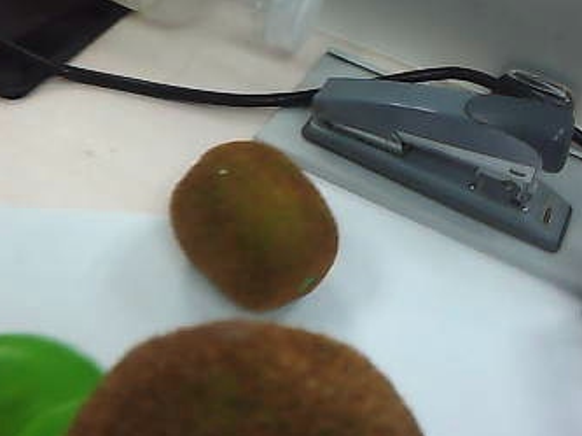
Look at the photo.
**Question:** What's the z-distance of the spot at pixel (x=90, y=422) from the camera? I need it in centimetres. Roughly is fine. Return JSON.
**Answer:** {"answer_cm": 9}

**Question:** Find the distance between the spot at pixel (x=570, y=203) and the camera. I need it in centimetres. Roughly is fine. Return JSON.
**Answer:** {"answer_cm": 39}

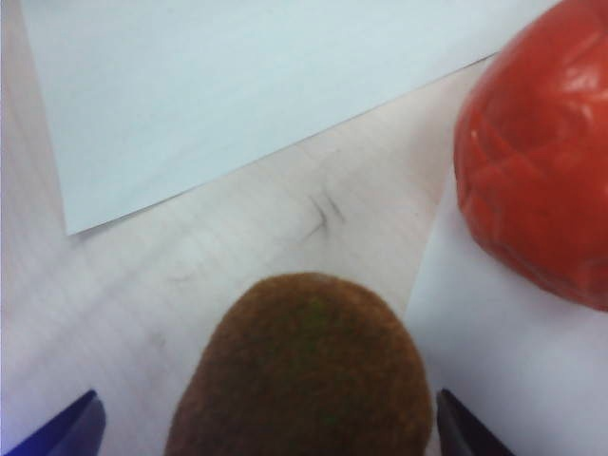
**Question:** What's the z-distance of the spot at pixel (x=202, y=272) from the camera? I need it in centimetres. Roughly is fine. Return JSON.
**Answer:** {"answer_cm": 14}

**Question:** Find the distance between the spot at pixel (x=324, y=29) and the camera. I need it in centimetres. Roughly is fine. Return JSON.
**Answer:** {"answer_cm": 17}

